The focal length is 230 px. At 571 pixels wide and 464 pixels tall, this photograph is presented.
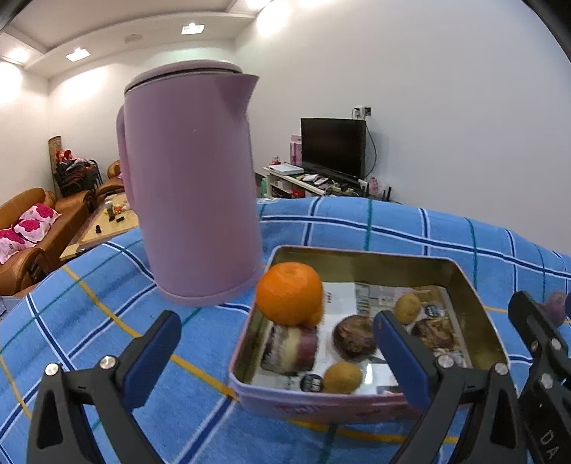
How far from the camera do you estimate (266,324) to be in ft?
0.632

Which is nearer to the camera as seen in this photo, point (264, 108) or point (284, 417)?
point (284, 417)

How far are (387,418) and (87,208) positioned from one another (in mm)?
3403

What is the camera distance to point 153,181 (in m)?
0.170

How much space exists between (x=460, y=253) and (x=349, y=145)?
1569 mm

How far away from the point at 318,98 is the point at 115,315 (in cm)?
229.1

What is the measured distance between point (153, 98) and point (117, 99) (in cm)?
429.3

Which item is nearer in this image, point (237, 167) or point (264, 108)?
point (237, 167)

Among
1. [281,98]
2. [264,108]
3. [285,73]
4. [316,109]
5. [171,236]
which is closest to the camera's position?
[171,236]

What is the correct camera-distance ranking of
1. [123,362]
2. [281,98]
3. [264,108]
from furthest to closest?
[264,108] > [281,98] > [123,362]

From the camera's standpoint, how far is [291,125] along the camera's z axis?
2.476 m

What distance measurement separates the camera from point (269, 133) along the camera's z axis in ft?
9.806

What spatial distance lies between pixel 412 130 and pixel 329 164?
2.586 ft

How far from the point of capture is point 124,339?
0.168m

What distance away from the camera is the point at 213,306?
22.1 centimetres

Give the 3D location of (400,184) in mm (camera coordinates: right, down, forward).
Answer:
(801, -343, 1464)

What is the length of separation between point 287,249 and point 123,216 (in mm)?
1611

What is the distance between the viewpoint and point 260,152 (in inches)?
132.17

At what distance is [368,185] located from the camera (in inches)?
58.95

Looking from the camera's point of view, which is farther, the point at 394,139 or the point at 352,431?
the point at 394,139

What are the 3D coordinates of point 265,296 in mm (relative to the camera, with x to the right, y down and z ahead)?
(-13, 42, 148)

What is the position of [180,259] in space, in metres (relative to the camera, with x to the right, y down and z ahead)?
(-0.098, 0.025, 0.199)

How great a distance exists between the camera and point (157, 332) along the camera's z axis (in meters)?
0.078
